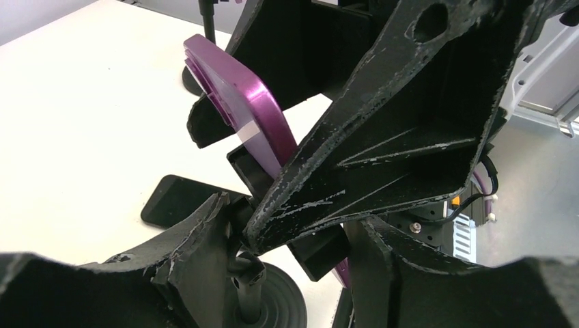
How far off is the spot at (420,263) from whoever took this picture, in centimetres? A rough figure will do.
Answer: 7 cm.
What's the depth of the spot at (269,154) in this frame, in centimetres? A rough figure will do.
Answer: That's 9 cm.
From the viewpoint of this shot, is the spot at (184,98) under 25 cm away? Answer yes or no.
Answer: no
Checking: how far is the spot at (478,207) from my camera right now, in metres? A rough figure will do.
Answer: Roughly 0.41 m.
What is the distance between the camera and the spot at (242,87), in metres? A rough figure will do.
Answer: Looks like 0.08 m.
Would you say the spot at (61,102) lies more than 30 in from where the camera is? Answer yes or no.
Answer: no
